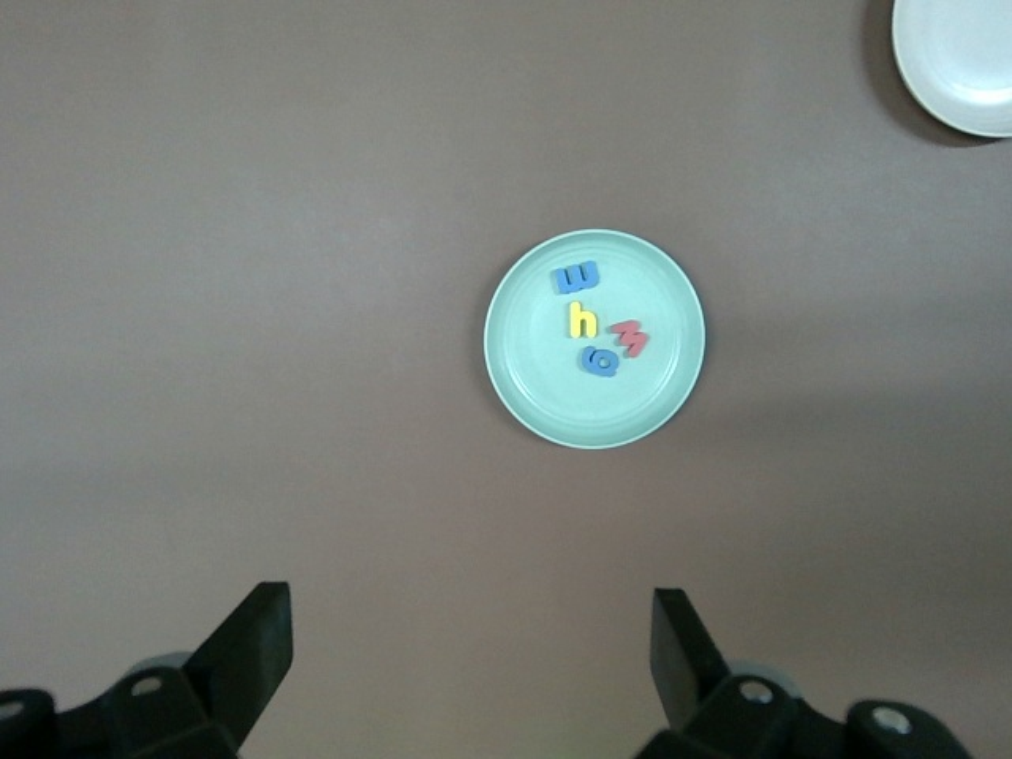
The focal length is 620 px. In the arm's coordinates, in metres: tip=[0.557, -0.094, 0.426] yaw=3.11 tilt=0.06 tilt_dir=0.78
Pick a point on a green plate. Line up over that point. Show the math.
Green plate: pixel (538, 380)
Where the gripper would land: (519, 392)
Offset right in the picture ≈ 0.018 m
Offset up in the picture ≈ 0.011 m
Picture right, in the arm's axes = (cos(yaw), sin(yaw)) = (cos(3.11), sin(3.11)) = (-1.000, 0.032)
Picture up, in the arm's axes = (-sin(yaw), cos(yaw)) = (-0.032, -1.000)
Move = offset right · picture right + offset up · picture up = 0.018 · (-1.000, 0.032) + 0.011 · (-0.032, -1.000) = (-0.018, -0.010) m
New position = tip + move = (0.557, -0.094) + (-0.018, -0.010) = (0.539, -0.104) m
Distance to move = √((-0.018)² + (-0.010)²) = 0.021 m
Lined up already (within 0.02 m)? 0.021 ≥ 0.02, so no
